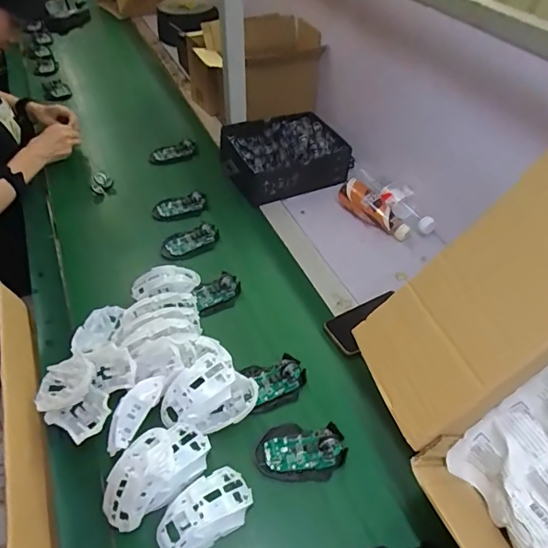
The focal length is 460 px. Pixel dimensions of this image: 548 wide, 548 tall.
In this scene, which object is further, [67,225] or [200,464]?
[67,225]

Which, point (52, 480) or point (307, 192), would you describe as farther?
point (307, 192)

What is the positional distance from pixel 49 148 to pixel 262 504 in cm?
80.9

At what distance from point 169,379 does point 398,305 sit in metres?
0.31

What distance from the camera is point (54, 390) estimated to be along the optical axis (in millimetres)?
646

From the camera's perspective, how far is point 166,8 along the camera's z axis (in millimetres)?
1514

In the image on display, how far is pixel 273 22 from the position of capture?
108.3 cm

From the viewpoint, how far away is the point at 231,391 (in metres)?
0.62

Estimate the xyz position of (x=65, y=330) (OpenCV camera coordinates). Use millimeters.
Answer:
(-333, 90, 744)

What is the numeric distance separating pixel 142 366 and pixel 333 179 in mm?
576

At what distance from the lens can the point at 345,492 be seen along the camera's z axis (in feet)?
1.87

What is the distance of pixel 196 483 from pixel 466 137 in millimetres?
746

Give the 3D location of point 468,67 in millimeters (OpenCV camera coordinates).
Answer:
(331, -351, 788)

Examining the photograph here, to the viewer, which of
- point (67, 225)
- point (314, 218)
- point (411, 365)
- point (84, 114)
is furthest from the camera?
point (84, 114)

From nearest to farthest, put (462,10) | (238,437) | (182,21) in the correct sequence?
1. (238,437)
2. (462,10)
3. (182,21)

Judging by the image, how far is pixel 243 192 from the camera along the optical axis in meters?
0.93

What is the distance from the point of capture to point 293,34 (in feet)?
3.71

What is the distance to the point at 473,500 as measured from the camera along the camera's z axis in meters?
0.48

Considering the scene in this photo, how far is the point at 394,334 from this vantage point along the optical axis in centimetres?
55.8

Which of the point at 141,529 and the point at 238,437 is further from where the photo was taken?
the point at 238,437

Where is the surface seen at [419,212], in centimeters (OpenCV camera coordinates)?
(30.8, -13.0, 98.0)

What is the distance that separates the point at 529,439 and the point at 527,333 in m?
0.12

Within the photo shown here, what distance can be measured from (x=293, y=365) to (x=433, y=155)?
531mm
